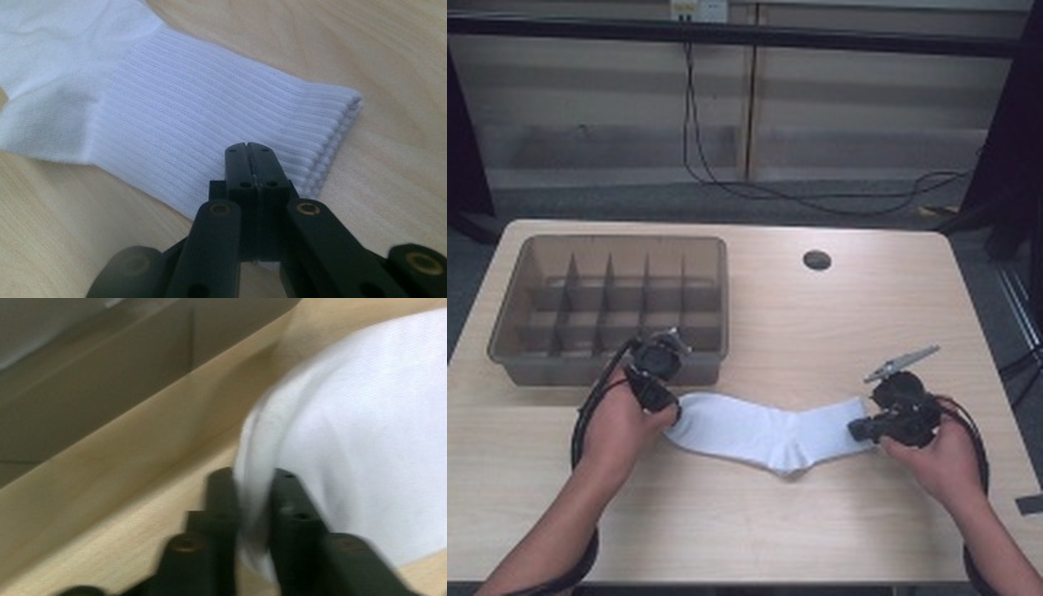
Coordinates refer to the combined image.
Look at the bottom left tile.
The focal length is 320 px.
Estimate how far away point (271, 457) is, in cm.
9.7
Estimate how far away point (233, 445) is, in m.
0.10
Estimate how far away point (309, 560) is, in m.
0.07
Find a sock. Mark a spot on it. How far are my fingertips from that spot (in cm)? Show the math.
Where the fingertips would meet: at (246, 495), depth: about 11.4 cm
Sock: at (409, 430), depth: about 10.4 cm
Ahead = object depth - fingertip depth = 10.4 - 11.4 = -1.0 cm
Right of the fingertips: about 5.3 cm
Down from the fingertips: about -2.2 cm
Distance = sqrt(ahead^2 + right^2 + down^2) = sqrt((-1.0)^2 + 5.3^2 + (-2.2)^2) = 5.8 cm
